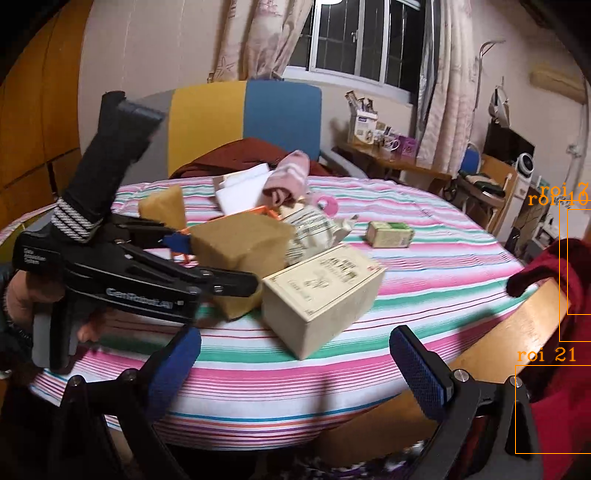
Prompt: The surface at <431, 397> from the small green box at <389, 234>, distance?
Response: I'd say 27.5 centimetres.

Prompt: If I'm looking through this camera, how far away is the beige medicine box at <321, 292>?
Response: 16.1 centimetres or so.

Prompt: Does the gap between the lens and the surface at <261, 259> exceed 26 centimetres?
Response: No

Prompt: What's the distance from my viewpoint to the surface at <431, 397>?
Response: I'd say 6.3 centimetres.

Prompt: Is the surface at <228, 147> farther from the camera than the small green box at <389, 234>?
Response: Yes

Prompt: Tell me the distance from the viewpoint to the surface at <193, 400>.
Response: 12.9 centimetres.

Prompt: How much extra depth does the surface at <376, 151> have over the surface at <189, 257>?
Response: I'd say 79.2 centimetres.

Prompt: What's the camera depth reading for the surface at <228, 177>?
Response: Looks like 35.8 centimetres.

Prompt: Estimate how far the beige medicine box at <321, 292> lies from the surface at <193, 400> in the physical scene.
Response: approx 12.5 centimetres

